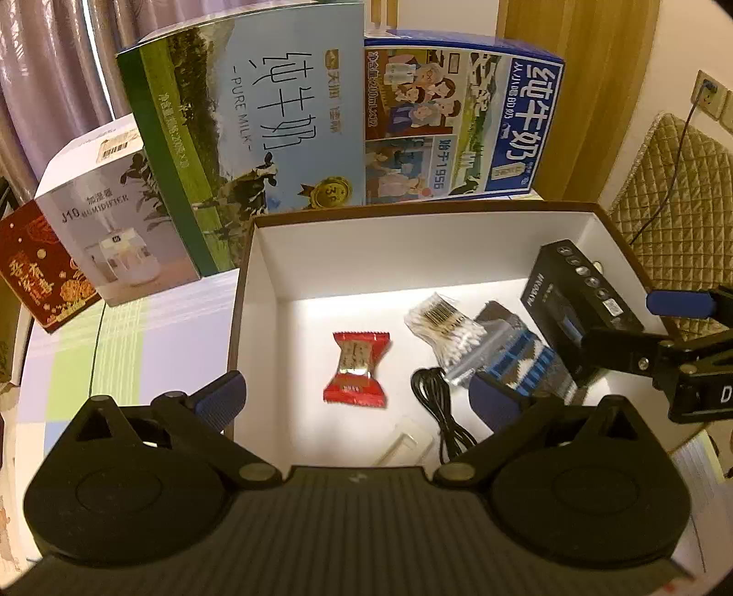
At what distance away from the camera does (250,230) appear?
0.26 metres

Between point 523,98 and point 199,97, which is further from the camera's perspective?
point 523,98

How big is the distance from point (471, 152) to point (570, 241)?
0.580 feet

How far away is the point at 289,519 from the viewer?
0.156ft

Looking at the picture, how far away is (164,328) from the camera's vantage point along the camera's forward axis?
32.9 centimetres

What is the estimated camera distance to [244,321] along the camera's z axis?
8.60 inches

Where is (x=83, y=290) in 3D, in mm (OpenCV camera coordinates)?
(-338, -3, 321)

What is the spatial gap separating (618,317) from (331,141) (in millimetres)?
304

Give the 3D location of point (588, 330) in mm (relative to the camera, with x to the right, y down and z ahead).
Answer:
(196, 31, 243)

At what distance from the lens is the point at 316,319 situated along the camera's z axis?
0.34m

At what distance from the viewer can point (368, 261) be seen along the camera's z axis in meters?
0.32

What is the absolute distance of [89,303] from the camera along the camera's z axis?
1.109 ft

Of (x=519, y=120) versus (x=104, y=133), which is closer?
(x=104, y=133)

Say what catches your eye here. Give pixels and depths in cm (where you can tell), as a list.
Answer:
- red-wrapped candy (356, 367): 27.5 cm
- coiled black cable (435, 404)
- white-lined brown cardboard box (412, 216): 27.6 cm
- checked desk (138, 339): 31.9 cm

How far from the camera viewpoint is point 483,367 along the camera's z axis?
10.86 inches

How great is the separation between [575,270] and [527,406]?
0.24 metres

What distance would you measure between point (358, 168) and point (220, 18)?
0.677 ft

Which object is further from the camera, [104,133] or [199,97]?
[104,133]
